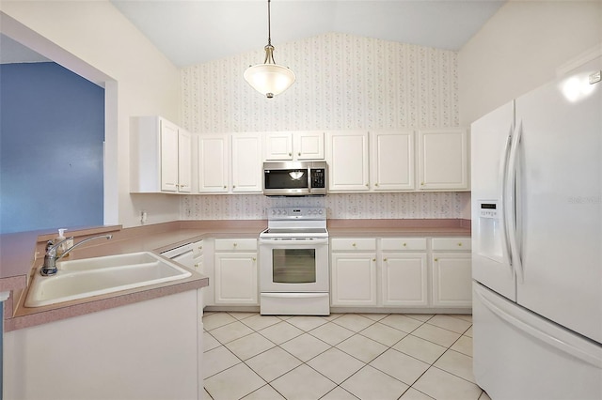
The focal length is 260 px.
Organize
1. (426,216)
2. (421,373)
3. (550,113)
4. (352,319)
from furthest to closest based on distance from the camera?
(426,216)
(352,319)
(421,373)
(550,113)

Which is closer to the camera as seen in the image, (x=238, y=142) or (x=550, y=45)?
(x=550, y=45)

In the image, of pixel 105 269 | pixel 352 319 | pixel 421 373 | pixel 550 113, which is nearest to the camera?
pixel 550 113

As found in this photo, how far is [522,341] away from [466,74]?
2.99 meters

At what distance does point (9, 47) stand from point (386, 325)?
492 cm

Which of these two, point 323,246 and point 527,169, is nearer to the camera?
point 527,169

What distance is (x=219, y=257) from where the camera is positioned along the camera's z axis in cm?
285

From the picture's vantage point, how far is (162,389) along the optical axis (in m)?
1.04

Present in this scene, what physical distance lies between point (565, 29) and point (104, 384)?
3308mm

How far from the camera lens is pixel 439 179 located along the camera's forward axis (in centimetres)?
296

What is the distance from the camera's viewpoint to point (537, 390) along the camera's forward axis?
114 centimetres

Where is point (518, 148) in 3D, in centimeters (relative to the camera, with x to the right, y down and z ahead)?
(102, -24, 120)

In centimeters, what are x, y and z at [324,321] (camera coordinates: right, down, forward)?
(24, 124, 261)

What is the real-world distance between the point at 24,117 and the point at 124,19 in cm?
177

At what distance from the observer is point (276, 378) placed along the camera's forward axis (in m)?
1.77

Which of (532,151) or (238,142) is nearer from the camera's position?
(532,151)

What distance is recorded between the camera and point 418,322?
258cm

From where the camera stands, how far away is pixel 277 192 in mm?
2975

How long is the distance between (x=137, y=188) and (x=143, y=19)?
1.66m

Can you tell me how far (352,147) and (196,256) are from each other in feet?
6.89

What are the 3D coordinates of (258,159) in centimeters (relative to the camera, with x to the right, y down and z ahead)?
(-52, -49, 310)

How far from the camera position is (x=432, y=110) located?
10.7ft

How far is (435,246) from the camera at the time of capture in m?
2.73
